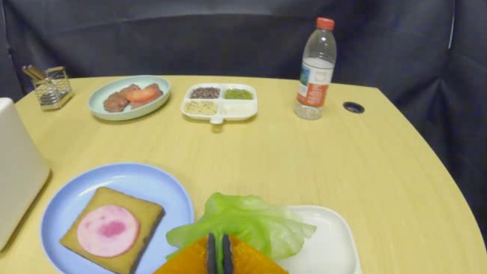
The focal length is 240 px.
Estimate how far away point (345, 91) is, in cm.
61.9
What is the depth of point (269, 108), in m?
0.535
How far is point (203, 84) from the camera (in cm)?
59.5
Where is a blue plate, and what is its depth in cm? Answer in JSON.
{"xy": [82, 200], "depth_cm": 28.3}
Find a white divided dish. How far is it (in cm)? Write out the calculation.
Location: (220, 102)
Opposite edges: (181, 104), (257, 104)
Size in pixels = 257 − 181 = 76 px
Actual size ≈ 16.6 cm
Distance = focal length × actual size / size in pixels = 240 × 16.6 / 76 = 52.4 cm
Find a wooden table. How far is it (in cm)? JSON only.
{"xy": [341, 166], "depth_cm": 36.7}
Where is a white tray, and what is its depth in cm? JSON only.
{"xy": [329, 256], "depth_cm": 21.7}
